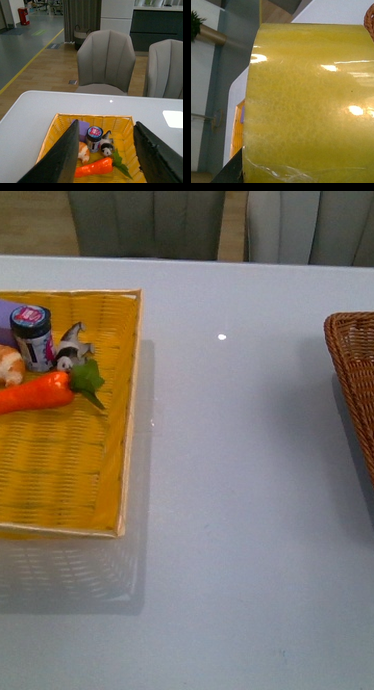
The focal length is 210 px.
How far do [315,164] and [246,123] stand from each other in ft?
0.086

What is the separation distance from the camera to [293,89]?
7.0 cm

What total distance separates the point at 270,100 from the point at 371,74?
0.119ft

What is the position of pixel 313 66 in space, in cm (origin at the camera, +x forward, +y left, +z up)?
(7.3, -1.1, 0.9)

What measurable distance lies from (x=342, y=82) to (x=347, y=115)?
0.011 metres

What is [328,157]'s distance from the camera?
66mm

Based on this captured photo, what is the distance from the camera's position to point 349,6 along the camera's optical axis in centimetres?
50.5

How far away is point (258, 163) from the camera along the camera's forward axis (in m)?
0.067

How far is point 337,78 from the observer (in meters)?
0.071

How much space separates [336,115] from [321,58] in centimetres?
2.1

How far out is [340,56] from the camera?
7.5 cm

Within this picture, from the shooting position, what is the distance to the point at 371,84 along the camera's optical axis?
0.230ft

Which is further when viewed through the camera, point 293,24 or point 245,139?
point 293,24

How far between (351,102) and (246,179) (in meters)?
0.044

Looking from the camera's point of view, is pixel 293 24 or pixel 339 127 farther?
pixel 293 24

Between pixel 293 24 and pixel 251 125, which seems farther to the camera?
pixel 293 24

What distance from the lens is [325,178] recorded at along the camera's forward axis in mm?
67

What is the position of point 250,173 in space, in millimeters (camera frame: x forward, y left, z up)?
(68, 10, -27)

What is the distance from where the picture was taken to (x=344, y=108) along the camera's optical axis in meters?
0.068

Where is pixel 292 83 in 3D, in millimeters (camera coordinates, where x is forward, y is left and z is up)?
(71, -3, 3)
